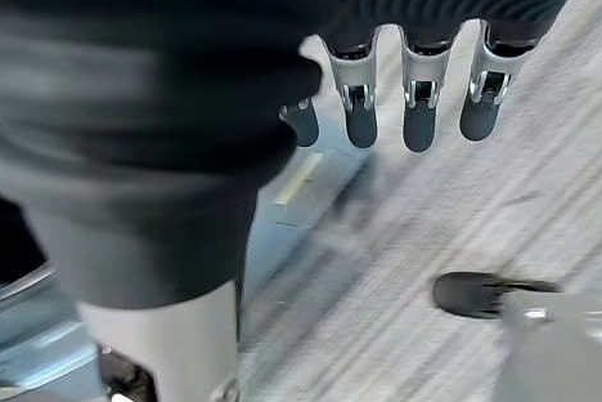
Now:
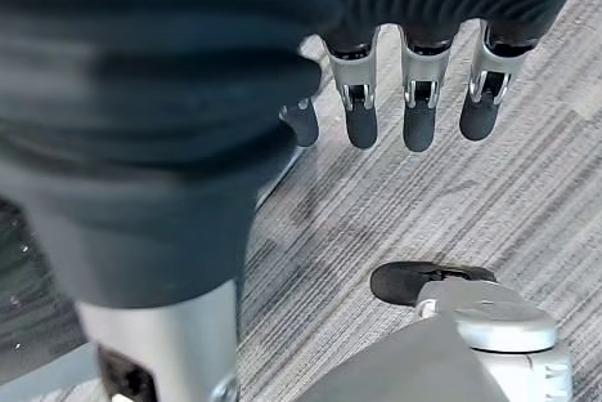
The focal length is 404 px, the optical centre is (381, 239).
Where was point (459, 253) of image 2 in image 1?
[525, 265]
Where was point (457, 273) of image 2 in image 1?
[523, 286]
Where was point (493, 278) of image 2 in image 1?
[562, 293]
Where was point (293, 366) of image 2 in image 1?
[351, 374]
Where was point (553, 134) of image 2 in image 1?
out of view
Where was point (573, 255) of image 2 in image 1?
out of view
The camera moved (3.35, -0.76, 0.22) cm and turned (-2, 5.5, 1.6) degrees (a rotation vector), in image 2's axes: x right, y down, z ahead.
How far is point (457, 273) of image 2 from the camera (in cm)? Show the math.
Same point in image 1: (523, 286)
Lens distortion: small
Corrected for the turn = (523, 286) rotated by (2, -5.5, -1.6) degrees = (481, 267)
Parallax in x = 481 − 457 = 24 px
Pixels from centre = 481 − 381 = 100 px
Depth = (focal length × move right − pixels from centre × move ahead) ÷ parallax = (404 × 3.35 − 100 × 0.22) ÷ 24 = (1353.4 − 22) ÷ 24 = 1331.4 ÷ 24 = 55.5 cm
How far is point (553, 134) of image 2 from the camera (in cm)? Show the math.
Same point in image 1: out of view, so can't triangulate
Depth ≈ 54.7 cm
